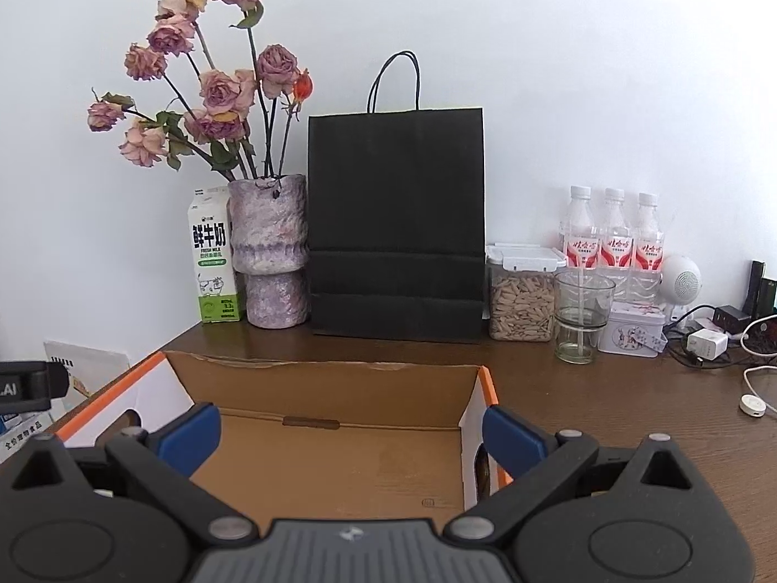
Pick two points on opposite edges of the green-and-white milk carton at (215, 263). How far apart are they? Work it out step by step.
Physical size ≈ 23.9 cm
Edge pixels: (205, 189), (223, 322)
Size in the image = √((223 − 205)² + (322 − 189)²) = 134 px
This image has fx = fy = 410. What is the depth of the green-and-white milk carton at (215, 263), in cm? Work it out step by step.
Depth = focal length × physical size / size in the image = 410 × 23.9 / 134 = 73.1 cm
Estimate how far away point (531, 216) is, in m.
0.62
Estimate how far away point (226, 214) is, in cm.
66.5
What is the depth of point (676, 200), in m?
0.53
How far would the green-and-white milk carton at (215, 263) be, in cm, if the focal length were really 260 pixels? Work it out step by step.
Depth = focal length × physical size / size in the image = 260 × 23.9 / 134 = 46.4 cm
